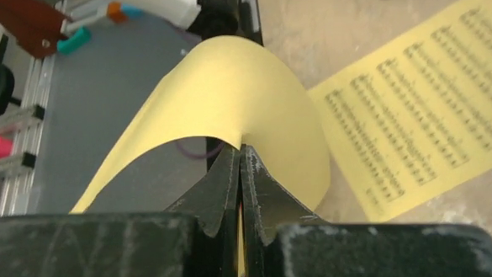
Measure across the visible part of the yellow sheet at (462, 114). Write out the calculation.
Real span ≈ 20.9 cm
Endpoints: (418, 26), (490, 167)
Span in pixels = √((490 − 418)² + (167 − 26)²) = 158 px
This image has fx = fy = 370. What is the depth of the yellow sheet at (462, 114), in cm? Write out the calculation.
Depth = focal length × real span / span in pixels = 370 × 20.9 / 158 = 48.9 cm
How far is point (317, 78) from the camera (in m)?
0.55
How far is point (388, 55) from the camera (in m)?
0.52
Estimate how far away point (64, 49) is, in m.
0.82
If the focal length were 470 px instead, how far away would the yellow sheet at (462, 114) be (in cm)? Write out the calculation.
Depth = focal length × real span / span in pixels = 470 × 20.9 / 158 = 62.2 cm
